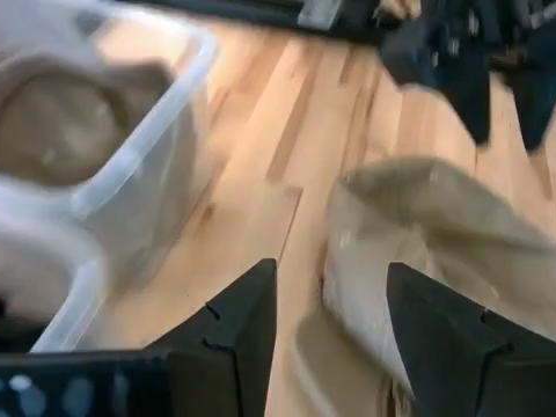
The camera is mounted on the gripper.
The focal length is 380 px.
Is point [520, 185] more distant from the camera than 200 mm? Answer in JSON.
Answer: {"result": true}
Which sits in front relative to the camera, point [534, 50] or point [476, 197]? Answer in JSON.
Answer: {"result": "point [534, 50]"}
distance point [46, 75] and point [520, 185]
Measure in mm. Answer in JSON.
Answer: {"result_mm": 492}
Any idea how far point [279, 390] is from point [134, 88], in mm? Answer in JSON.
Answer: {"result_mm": 274}
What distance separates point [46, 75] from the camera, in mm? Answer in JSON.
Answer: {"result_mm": 326}
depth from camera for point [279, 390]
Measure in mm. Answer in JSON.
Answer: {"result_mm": 293}
